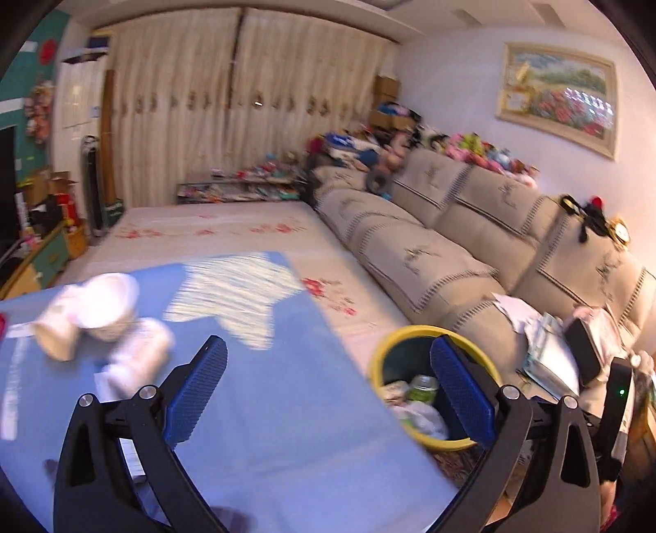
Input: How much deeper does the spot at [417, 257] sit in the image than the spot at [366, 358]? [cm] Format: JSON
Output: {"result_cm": 20.0}
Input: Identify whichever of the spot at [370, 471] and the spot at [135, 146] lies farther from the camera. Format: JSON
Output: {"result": "spot at [135, 146]"}
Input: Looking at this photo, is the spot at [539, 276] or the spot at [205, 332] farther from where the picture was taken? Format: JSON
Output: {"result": "spot at [539, 276]"}
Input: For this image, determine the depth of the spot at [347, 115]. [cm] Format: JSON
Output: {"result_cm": 246.0}
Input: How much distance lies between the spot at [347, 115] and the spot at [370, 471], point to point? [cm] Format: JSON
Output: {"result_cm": 300.6}
